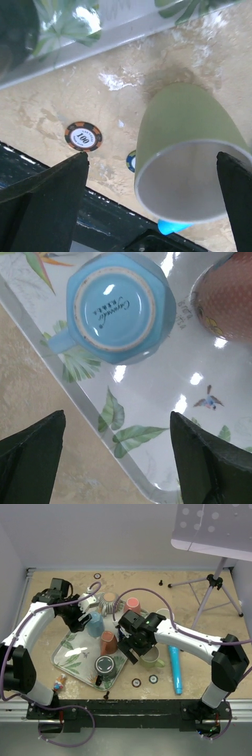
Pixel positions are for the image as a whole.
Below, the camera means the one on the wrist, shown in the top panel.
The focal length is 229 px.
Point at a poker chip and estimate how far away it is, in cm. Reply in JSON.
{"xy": [83, 136], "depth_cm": 24.6}
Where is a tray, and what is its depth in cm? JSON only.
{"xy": [84, 39], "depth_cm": 18.3}
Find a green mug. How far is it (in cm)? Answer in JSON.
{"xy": [179, 136], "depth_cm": 13.2}
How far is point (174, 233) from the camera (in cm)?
36.8
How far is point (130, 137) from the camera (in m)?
0.25
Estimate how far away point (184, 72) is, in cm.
20.8
